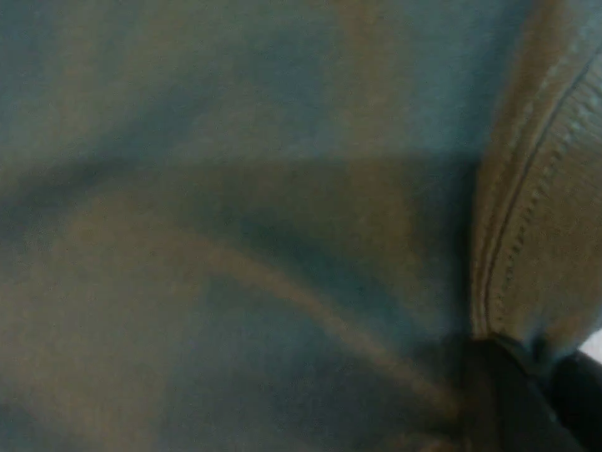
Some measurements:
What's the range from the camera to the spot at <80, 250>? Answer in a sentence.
I'd say 13.0 centimeters.
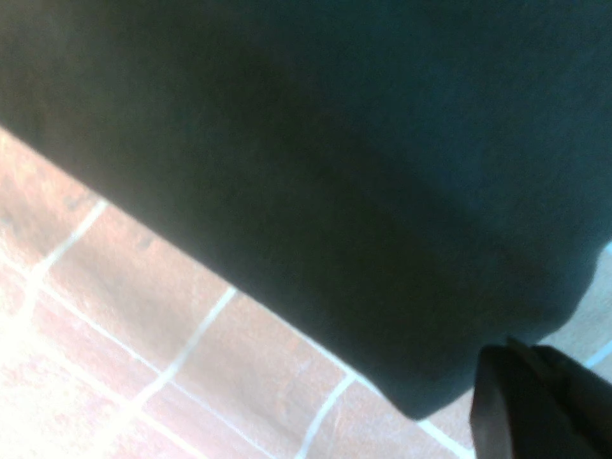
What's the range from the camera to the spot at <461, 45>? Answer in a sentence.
I'd say 13.1 centimeters.
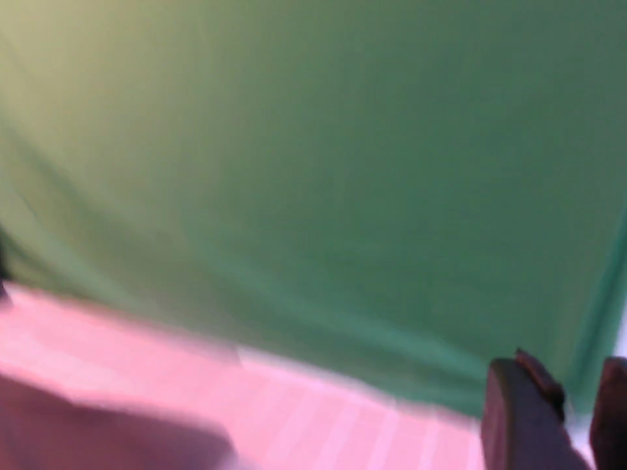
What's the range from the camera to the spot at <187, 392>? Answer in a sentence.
I'd say 63.1 centimeters.
